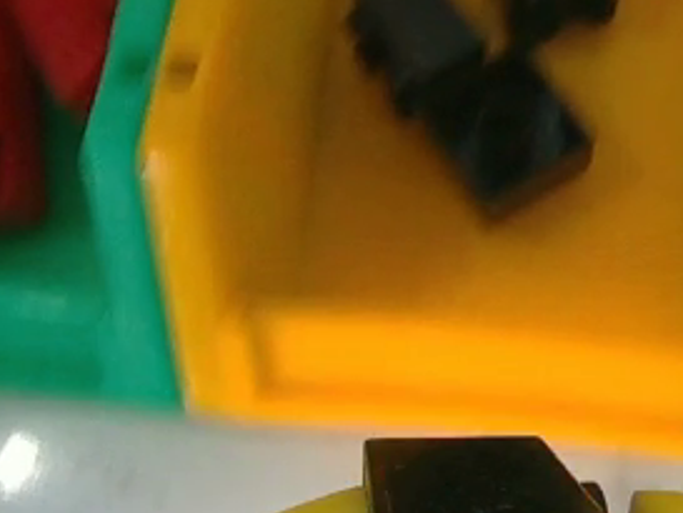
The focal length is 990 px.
Along the camera's viewing axis, pixel (649,173) is 24.0 cm out.
The scene depth at pixel (88,494) is 24.9 cm.
Pixel (599,319) appears at a camera distance of 23.2 cm.
Between pixel (206,261) and pixel (434,58), the one that lies farther from the camera is pixel (434,58).
The range from the camera to pixel (103,446) is 25.1 cm.
A string stretched from pixel (88,494) to pixel (103,446) would measure 1.1 cm.
Relative to the camera, pixel (589,118) sits at a depth of 24.7 cm.
